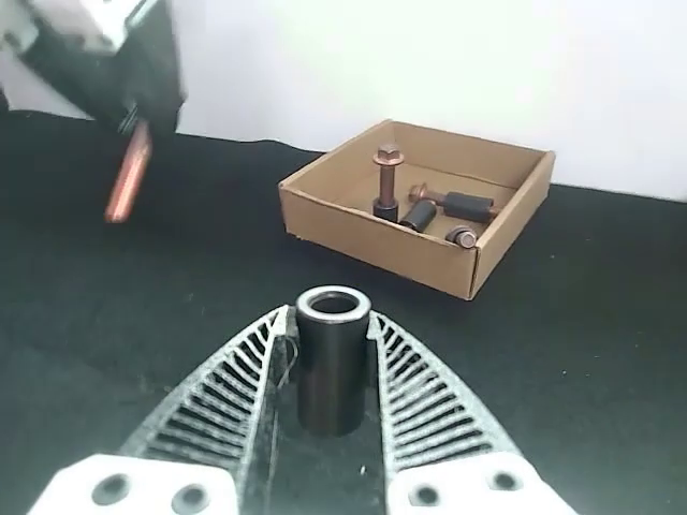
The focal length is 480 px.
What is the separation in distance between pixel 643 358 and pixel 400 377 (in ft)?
0.702

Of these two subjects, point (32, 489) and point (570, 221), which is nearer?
point (32, 489)

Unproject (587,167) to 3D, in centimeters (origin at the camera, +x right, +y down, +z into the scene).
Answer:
(19.7, -7.6, 41.2)

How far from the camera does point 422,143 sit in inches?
17.24

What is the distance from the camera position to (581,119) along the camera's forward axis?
394 millimetres

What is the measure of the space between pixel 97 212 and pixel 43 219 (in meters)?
0.043

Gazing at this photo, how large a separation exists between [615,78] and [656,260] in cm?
14.4

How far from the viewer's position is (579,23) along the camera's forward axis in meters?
0.361

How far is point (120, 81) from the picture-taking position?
6.49 inches

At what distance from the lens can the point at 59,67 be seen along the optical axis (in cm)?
15.6

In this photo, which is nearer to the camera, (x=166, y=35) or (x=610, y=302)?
(x=166, y=35)

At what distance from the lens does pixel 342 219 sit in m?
0.324

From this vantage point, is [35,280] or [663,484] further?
[35,280]

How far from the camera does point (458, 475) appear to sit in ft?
0.253

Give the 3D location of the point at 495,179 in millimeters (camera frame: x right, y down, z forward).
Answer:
(120, -67, 413)

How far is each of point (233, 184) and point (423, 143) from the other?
0.180m

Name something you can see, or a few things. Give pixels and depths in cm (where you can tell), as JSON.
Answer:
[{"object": "dark metal sleeve", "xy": [331, 359], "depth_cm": 12.3}, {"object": "box", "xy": [424, 205], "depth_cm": 35.5}, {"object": "hanging bolt", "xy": [127, 173]}]

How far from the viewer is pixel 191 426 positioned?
90 mm
